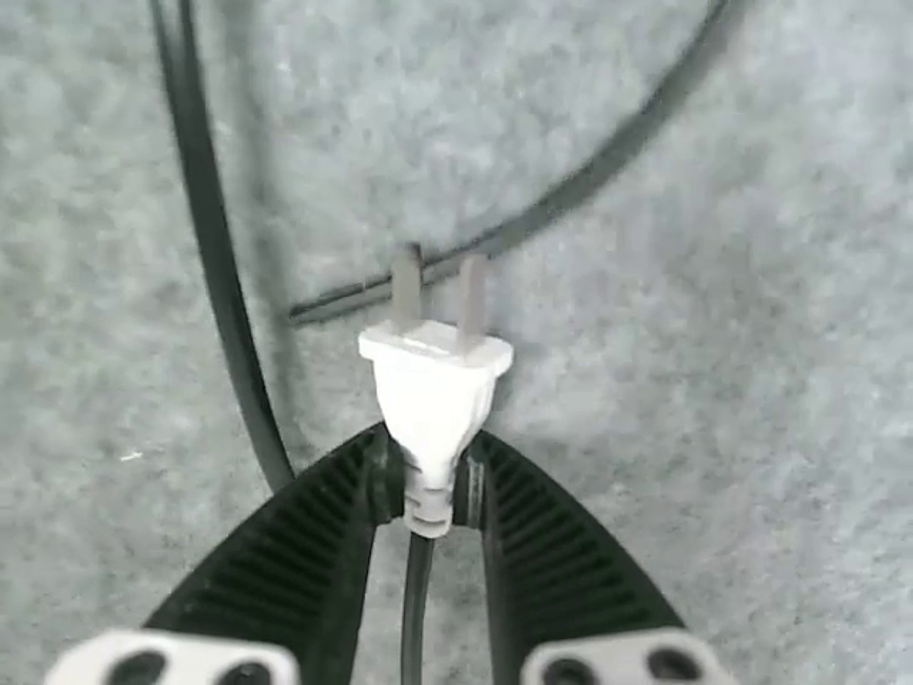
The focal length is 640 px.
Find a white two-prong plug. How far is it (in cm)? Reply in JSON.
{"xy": [438, 370], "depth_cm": 10.7}
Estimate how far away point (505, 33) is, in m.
0.099
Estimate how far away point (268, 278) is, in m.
0.113
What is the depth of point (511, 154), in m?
0.107
